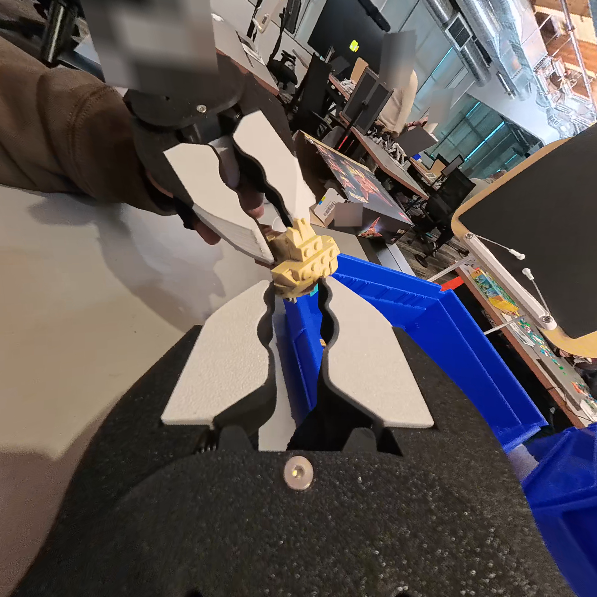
Which is further off, the point at 448,6 or the blue bin located at 420,307?
a. the point at 448,6
b. the blue bin located at 420,307
a
130in: is the point at 366,115 farther than that from the camera?
a. Yes
b. No
b
In this photo, does the grey table located at 80,290 lie less than 3.5in from the point the shot was taken from?
a. No
b. Yes
a
I need to know which is nearer the camera, the point at 574,481 or the point at 298,189.
a. the point at 574,481
b. the point at 298,189
b
I'd like the distance from the camera to the point at 535,263.
a. 34.9in
b. 17.0in
b
